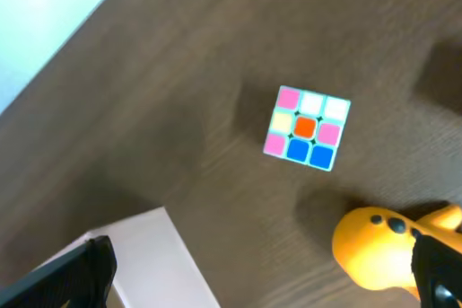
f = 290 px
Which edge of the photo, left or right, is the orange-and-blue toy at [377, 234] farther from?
left
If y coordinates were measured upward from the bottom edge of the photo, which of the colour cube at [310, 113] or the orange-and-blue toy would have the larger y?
the colour cube
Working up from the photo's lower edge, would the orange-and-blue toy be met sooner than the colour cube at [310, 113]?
yes
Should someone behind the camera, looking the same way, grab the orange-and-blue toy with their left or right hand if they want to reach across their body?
left
